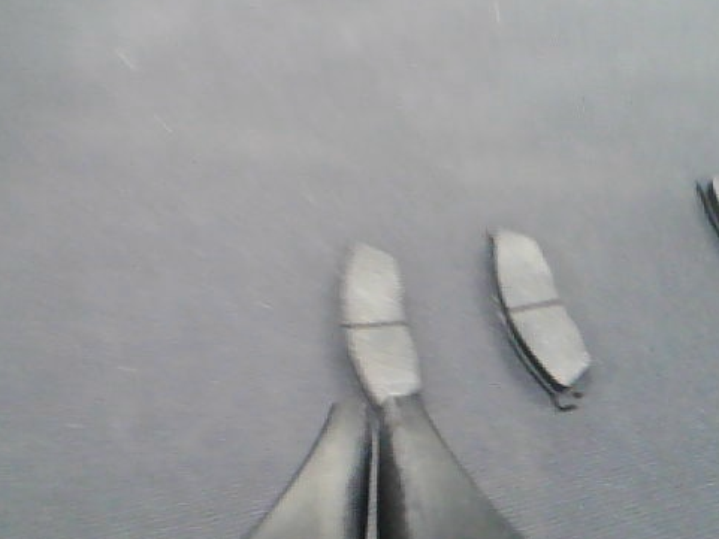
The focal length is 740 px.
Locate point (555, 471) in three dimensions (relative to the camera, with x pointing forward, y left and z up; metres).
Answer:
(0.366, -0.097, -0.100)

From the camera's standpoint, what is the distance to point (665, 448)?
37.7 cm

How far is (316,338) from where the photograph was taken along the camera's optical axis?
0.398 m

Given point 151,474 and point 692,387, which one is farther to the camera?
point 692,387

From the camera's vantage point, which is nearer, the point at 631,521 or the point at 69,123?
the point at 631,521

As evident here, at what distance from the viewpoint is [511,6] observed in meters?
0.581

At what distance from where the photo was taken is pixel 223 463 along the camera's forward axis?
356 mm

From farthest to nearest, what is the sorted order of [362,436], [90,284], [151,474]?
1. [90,284]
2. [151,474]
3. [362,436]

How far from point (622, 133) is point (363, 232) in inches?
7.99

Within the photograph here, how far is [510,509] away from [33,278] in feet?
0.911

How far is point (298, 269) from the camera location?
0.422m

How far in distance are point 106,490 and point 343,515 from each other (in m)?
0.290

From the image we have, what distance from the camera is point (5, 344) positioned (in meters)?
0.383

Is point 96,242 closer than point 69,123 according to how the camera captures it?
Yes

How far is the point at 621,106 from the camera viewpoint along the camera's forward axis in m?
0.522

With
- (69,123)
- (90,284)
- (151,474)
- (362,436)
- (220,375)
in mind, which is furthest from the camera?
(69,123)

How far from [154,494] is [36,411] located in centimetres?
7.3

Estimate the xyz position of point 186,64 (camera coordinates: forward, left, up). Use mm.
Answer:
(516, 120, 142)

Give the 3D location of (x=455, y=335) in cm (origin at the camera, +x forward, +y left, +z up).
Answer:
(40.5, -5.3, -3.6)

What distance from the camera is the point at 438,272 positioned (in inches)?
16.84

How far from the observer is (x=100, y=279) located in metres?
0.409

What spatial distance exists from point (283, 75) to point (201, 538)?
0.314 m

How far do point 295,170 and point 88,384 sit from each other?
0.584 feet
